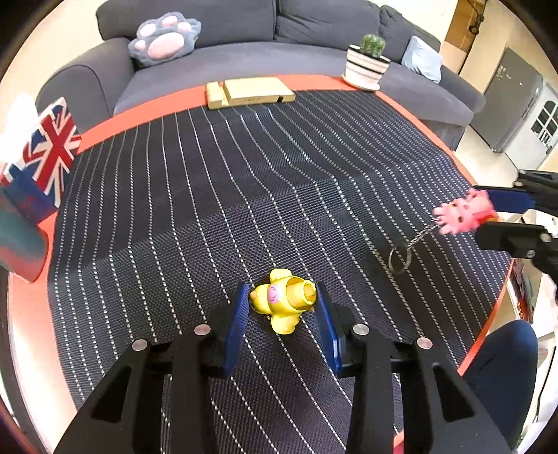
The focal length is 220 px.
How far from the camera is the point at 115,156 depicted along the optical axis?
0.194 meters

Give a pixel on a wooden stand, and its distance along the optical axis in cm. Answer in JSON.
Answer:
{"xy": [249, 93], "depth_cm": 25.5}

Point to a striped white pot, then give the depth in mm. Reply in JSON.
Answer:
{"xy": [364, 68], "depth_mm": 309}

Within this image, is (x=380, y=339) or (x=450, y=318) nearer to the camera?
(x=380, y=339)

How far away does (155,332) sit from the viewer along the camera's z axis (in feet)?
0.391

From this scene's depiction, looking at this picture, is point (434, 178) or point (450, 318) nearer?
point (450, 318)

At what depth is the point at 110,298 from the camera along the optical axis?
121 millimetres

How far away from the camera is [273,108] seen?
263 millimetres

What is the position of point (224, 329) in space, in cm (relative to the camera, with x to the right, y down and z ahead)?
(-2.3, 3.7, 7.9)

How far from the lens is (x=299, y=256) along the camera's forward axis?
0.520ft

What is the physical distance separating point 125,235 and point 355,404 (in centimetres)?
19.0

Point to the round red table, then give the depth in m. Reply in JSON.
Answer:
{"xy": [146, 116], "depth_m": 0.239}

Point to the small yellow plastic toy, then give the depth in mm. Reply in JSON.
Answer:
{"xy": [284, 301], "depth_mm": 104}

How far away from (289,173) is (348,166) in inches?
2.72

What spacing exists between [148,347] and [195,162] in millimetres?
182

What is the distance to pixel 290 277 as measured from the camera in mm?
111

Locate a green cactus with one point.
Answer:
(372, 43)

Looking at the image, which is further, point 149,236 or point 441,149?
point 441,149

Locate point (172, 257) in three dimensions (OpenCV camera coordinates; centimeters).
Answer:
(-8.0, 1.6, 14.3)

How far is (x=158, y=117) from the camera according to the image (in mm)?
237

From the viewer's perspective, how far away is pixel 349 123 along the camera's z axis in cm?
26.8

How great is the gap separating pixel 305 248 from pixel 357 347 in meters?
0.099
